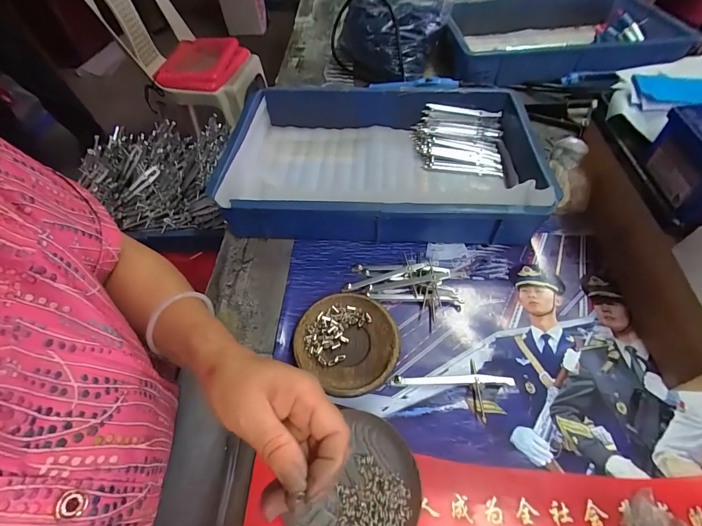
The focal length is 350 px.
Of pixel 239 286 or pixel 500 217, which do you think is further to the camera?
pixel 239 286

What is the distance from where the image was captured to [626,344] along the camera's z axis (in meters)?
0.375

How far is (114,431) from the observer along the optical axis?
0.231 metres

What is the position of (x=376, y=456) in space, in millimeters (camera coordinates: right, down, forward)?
(23, 175, 319)

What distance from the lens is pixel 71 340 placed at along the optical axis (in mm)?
226

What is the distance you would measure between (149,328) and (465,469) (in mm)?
311

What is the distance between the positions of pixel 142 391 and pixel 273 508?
0.424ft

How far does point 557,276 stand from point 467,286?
0.109m

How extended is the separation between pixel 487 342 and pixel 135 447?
1.094 ft

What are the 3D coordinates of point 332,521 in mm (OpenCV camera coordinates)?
(-16, 214, 291)

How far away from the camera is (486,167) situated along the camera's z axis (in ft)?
1.764

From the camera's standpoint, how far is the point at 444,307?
41.4 cm

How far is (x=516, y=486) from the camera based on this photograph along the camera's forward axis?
1.004ft

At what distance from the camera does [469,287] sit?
0.430 m

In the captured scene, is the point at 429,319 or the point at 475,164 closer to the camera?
the point at 429,319

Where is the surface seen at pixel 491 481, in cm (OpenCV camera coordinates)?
(12.4, 19.2, 31.0)

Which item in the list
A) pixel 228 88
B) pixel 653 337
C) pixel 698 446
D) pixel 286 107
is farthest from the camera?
pixel 228 88

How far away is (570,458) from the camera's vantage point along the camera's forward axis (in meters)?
0.317

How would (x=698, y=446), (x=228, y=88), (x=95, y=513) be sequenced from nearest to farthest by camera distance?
(x=95, y=513) < (x=698, y=446) < (x=228, y=88)

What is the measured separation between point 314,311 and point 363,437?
0.459 feet

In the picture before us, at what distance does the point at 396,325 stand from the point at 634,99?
1.126 ft

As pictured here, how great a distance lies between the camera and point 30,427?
0.195 m

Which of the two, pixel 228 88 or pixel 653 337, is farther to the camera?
pixel 228 88
